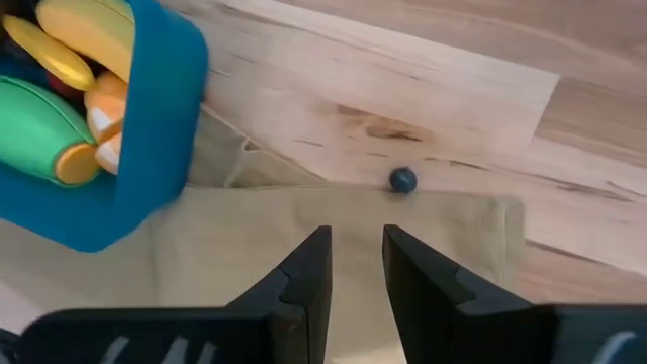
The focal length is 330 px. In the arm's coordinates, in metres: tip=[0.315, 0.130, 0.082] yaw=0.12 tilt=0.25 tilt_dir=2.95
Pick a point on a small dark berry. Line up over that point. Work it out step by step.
Small dark berry: at (403, 180)
Going straight down, the gripper lands at: (385, 172)
Gap right in the picture ≈ 0.012 m
Gap up in the picture ≈ -0.001 m
Picture right, in the arm's axes = (cos(yaw), sin(yaw)) = (cos(0.12), sin(0.12)) = (0.993, 0.120)
Picture up, in the arm's axes = (-sin(yaw), cos(yaw)) = (-0.120, 0.993)
Move = gap right · picture right + gap up · picture up = 0.012 · (0.993, 0.120) + (-0.001) · (-0.120, 0.993) = (0.012, 0.000) m
Goal = tip + move = (0.315, 0.130) + (0.012, 0.000) = (0.327, 0.130) m
Distance to move = √(0.012² + 0.000²) = 0.012 m
Lined up to begin with (within 0.02 m)? 0.012 < 0.02, so yes
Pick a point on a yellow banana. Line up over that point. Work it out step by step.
Yellow banana: at (86, 31)
Going straight down, the gripper lands at: (385, 172)
Gap right in the picture ≈ -0.152 m
Gap up in the picture ≈ 0.077 m
Picture right, in the arm's axes = (cos(yaw), sin(yaw)) = (cos(0.12), sin(0.12)) = (0.993, 0.120)
Picture up, in the arm's axes = (-sin(yaw), cos(yaw)) = (-0.120, 0.993)
Move = gap right · picture right + gap up · picture up = -0.152 · (0.993, 0.120) + 0.077 · (-0.120, 0.993) = (-0.160, 0.058) m
Goal = tip + move = (0.315, 0.130) + (-0.160, 0.058) = (0.155, 0.188) m
Distance to move = √((-0.160)² + 0.058²) = 0.170 m
Lined up to begin with (within 0.02 m)? 0.170 ≥ 0.02, so no
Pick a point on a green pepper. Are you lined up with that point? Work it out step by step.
Green pepper: at (35, 132)
Going straight down, the gripper lands at: (385, 172)
Gap right in the picture ≈ -0.187 m
Gap up in the picture ≈ 0.025 m
Picture right, in the arm's axes = (cos(yaw), sin(yaw)) = (cos(0.12), sin(0.12)) = (0.993, 0.120)
Picture up, in the arm's axes = (-sin(yaw), cos(yaw)) = (-0.120, 0.993)
Move = gap right · picture right + gap up · picture up = -0.187 · (0.993, 0.120) + 0.025 · (-0.120, 0.993) = (-0.189, 0.002) m
Goal = tip + move = (0.315, 0.130) + (-0.189, 0.002) = (0.126, 0.132) m
Distance to move = √((-0.189)² + 0.002²) = 0.189 m
Lined up (within 0.02 m)? 0.189 ≥ 0.02, so no
